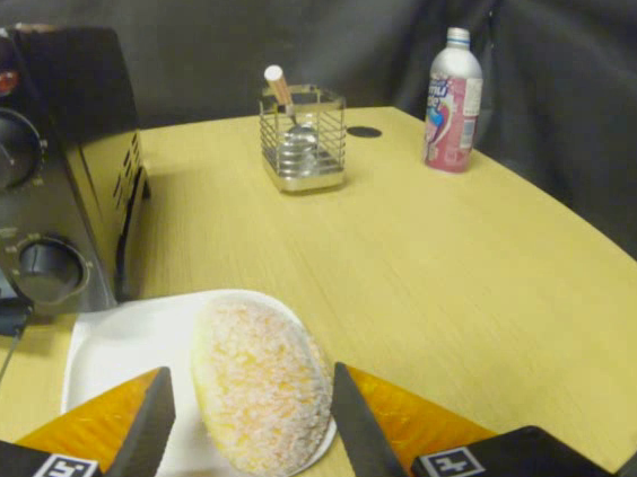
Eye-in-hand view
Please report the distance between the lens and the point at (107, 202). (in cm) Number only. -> 20.3
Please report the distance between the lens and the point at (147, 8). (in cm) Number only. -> 44.3
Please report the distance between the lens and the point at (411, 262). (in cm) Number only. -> 28.7
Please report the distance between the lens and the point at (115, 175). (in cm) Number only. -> 23.1
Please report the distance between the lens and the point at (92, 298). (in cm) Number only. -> 18.9
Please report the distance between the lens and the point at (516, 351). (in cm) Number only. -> 20.9
